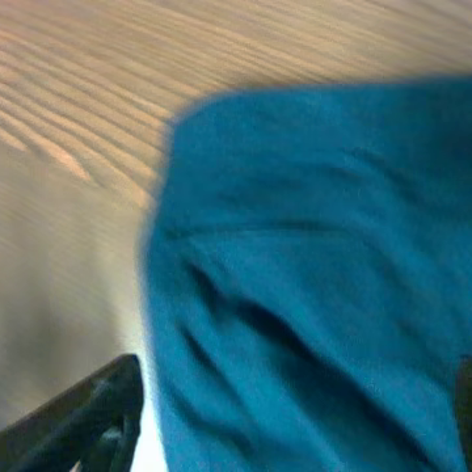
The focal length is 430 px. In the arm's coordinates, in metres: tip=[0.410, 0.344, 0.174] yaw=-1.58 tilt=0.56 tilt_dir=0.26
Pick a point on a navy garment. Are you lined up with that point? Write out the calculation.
Navy garment: pixel (424, 222)
Spot straight below the gripper: (344, 321)
Offset right in the image: about 0.050 m
Offset up in the image: about 0.061 m
Image right, in the arm's axes = (cos(yaw), sin(yaw)) = (cos(-1.58), sin(-1.58)) = (-0.009, -1.000)
Image up, in the arm's axes = (-sin(yaw), cos(yaw)) = (1.000, -0.009)
Move = offset right * image right + offset up * image up = 0.050 * (-0.009, -1.000) + 0.061 * (1.000, -0.009) = (0.061, -0.051) m
Goal = tip + move = (0.410, 0.344) + (0.061, -0.051) = (0.471, 0.293) m
Distance to move = sqrt(0.061^2 + (-0.051)^2) = 0.080 m
Lined up (within 0.02 m)? 0.080 >= 0.02, so no
